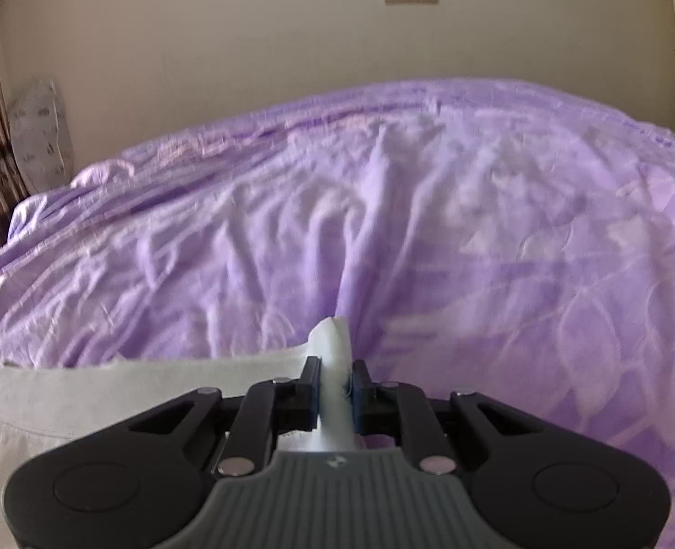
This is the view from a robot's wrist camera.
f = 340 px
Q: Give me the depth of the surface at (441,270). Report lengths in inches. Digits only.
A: 8.6
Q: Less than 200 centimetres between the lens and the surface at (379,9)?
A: Yes.
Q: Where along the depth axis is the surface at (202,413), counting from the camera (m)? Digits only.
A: 0.075
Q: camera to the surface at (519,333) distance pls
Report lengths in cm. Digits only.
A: 17.1
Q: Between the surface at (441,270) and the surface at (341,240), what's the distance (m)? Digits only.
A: 0.083
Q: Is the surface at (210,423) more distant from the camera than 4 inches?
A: No.
